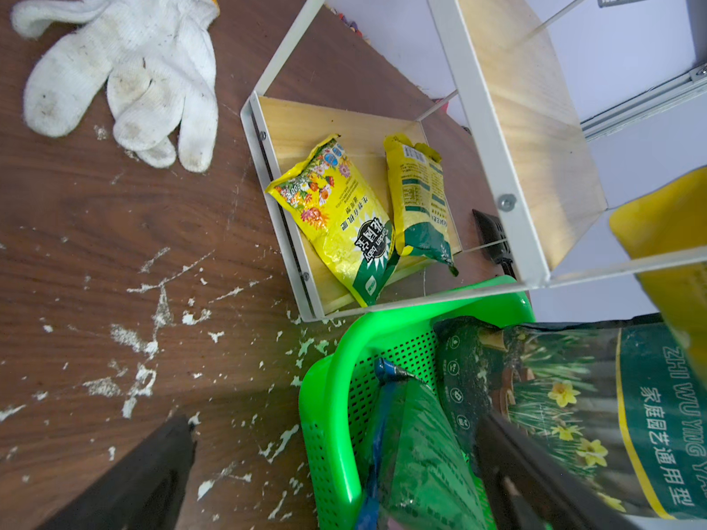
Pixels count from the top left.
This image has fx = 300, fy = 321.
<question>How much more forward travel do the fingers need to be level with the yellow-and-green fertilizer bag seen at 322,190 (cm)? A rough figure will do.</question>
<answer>19 cm</answer>
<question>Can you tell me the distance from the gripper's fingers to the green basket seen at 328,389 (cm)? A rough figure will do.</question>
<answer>9 cm</answer>
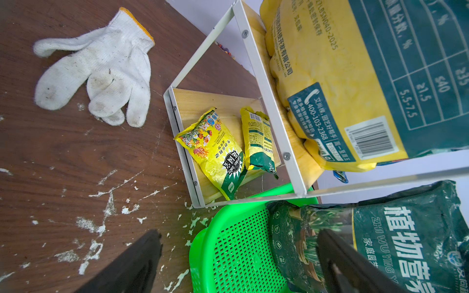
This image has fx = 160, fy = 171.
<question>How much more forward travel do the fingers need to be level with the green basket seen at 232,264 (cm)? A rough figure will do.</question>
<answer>11 cm</answer>
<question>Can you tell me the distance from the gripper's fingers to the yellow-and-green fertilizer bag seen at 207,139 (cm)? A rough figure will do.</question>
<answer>20 cm</answer>
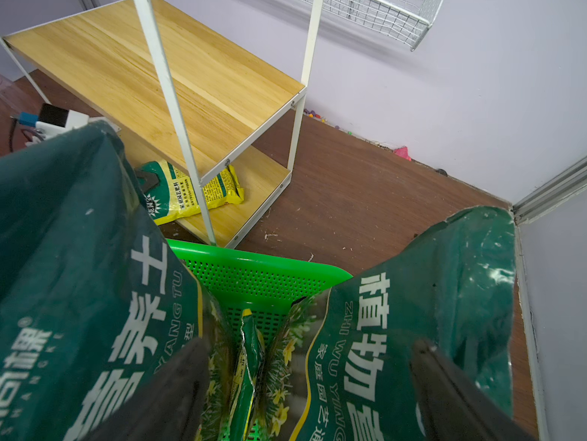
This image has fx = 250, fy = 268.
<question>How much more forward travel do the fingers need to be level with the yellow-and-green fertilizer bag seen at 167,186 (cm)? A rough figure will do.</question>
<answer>30 cm</answer>
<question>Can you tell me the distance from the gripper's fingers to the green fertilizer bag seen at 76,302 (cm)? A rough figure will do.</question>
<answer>10 cm</answer>
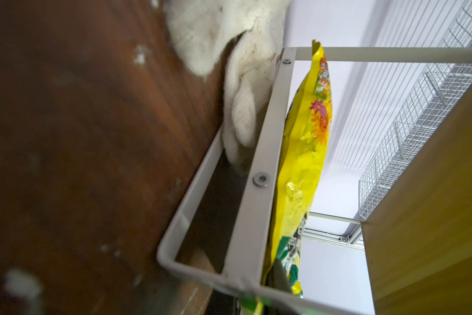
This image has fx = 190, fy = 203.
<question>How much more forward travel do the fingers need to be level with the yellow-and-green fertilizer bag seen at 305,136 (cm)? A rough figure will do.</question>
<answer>3 cm</answer>
